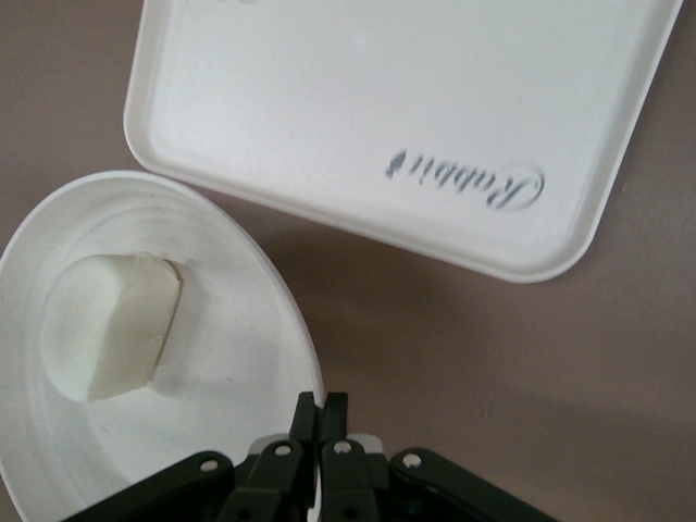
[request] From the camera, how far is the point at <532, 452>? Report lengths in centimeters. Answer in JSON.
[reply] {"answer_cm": 24}
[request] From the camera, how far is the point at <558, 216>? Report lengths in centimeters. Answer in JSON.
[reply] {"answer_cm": 23}
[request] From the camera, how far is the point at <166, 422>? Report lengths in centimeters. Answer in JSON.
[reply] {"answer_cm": 20}
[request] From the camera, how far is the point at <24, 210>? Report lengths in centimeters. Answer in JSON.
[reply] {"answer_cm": 35}
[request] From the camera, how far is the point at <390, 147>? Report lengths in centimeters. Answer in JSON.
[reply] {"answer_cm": 25}
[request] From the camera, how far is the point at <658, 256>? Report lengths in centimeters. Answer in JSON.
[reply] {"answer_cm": 22}
